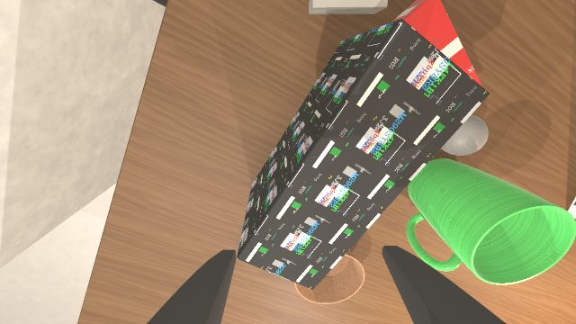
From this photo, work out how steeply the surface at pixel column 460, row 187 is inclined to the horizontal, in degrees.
87
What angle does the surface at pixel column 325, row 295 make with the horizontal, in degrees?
77
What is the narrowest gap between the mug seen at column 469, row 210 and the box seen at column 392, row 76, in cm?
9.8
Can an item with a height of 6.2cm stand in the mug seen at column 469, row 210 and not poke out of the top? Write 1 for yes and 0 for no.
1
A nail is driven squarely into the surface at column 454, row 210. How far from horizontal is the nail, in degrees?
2
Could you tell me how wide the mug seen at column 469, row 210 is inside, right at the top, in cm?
8.9
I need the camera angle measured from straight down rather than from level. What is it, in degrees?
23
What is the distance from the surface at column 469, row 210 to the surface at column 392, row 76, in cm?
17.0
